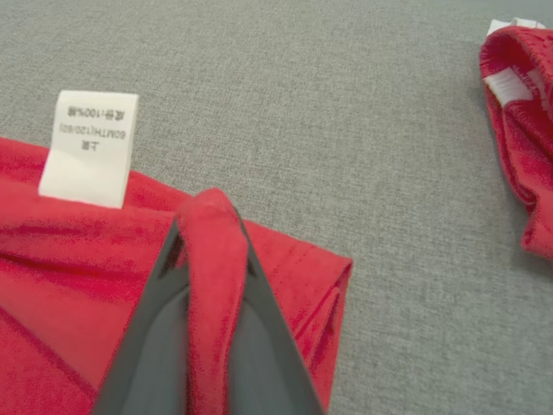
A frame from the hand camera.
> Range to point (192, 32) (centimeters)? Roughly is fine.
25 cm or so.
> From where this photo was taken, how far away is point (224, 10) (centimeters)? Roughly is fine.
28 cm.
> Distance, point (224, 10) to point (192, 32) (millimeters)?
Somewhere around 42 mm.
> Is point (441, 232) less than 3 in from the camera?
No
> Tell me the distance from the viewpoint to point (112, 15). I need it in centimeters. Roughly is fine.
Somewhere near 26 cm.
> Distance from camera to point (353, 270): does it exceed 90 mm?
Yes
